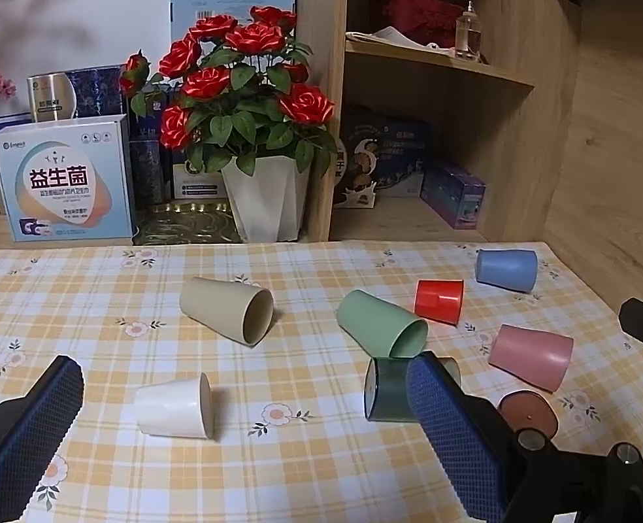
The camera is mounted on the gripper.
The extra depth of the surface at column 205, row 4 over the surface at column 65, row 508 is 44.6cm.
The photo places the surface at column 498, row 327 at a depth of 57.2cm.
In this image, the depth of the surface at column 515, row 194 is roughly 78.2cm.
